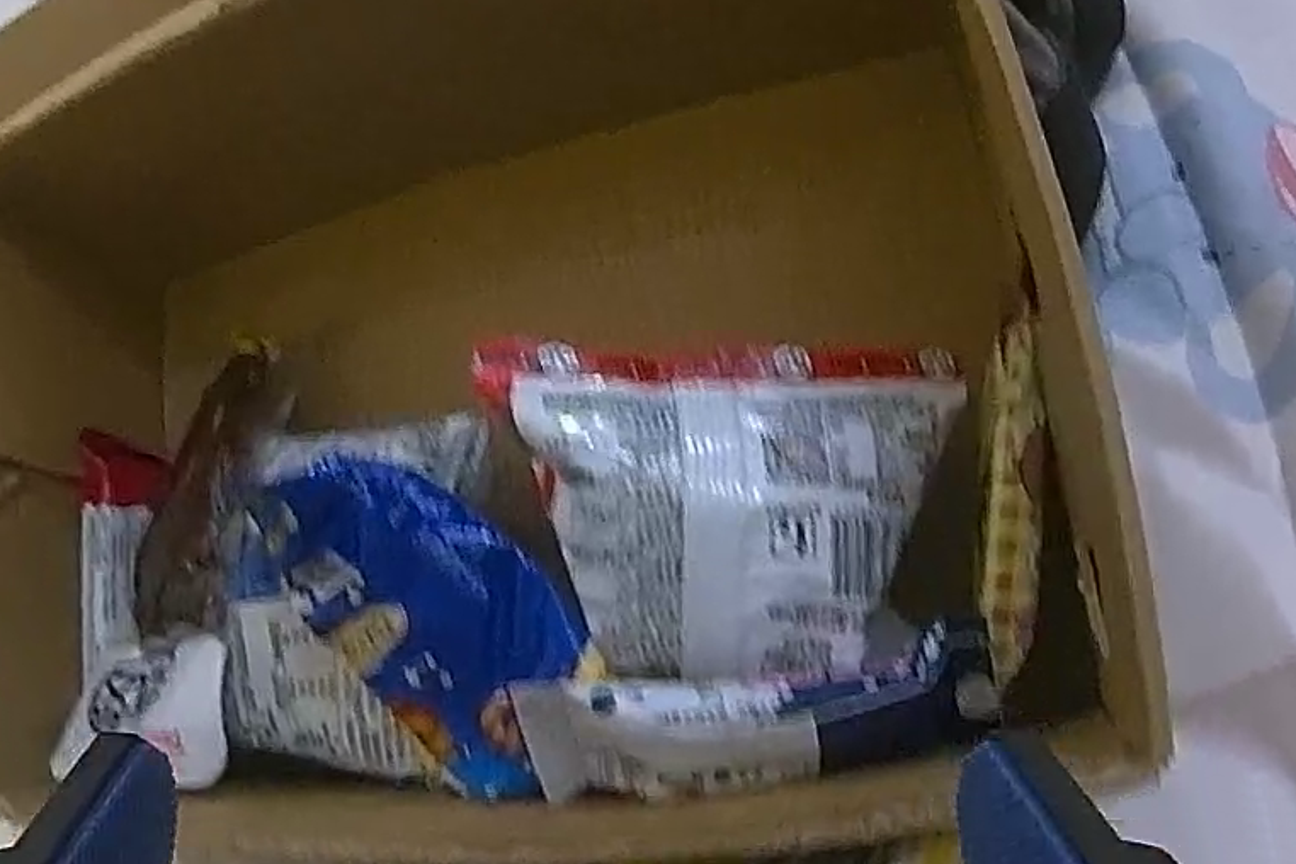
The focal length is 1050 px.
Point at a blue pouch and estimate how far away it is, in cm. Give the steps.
Pixel: (403, 579)
Opposite edges: (359, 676), (511, 543)
Apparent size = sqrt((511 - 359)^2 + (676 - 543)^2) = 202 px
Actual size ≈ 4.1 cm
Distance from the camera = focal length * actual size / apparent size = 1050 * 4.1 / 202 = 21.3 cm
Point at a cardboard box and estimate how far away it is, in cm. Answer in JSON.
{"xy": [621, 33], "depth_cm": 24.4}
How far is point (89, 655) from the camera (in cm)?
28.6
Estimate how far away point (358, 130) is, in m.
0.276
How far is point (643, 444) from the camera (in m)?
0.202
